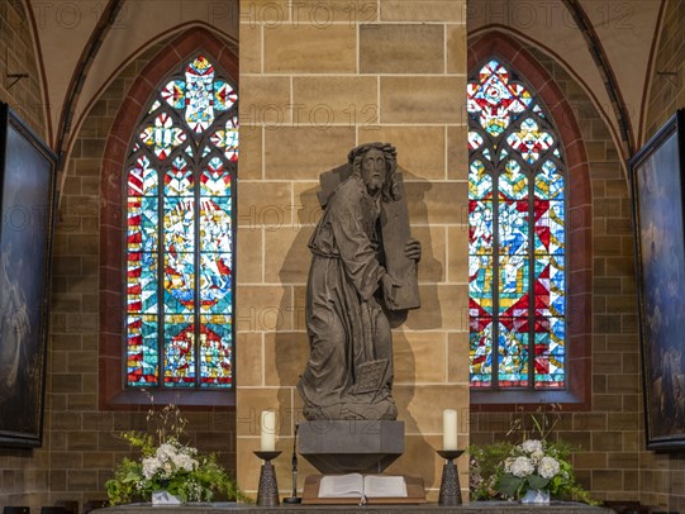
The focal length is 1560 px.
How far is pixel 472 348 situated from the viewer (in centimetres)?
1906

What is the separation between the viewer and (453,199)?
9716mm

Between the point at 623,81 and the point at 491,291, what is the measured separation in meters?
3.06

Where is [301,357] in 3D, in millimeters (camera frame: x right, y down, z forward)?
(-251, 623, 9639)

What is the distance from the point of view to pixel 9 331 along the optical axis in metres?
15.4

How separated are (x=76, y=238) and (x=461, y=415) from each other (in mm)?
10276

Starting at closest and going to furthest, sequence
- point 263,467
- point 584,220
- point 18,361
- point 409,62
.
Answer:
point 263,467
point 409,62
point 18,361
point 584,220

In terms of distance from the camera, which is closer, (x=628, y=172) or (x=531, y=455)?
(x=531, y=455)

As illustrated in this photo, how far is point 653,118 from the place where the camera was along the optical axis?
17697 millimetres

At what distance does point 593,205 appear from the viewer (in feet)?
62.2

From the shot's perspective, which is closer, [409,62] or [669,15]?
[409,62]

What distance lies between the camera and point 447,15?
9.89 metres

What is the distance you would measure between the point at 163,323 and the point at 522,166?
4850 mm

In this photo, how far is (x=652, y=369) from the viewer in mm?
16367

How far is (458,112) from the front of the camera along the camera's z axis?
9.81 metres

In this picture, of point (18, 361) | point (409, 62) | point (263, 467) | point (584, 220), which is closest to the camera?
point (263, 467)

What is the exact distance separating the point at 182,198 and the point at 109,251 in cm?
117

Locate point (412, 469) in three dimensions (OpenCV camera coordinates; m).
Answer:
(0.42, 1.29, 9.45)

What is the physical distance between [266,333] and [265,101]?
4.80 feet

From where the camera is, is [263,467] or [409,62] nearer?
[263,467]

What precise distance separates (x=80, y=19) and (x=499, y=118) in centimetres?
534

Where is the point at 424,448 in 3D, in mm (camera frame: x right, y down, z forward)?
(500, 1166, 9472)

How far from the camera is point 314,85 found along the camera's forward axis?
9.84 metres
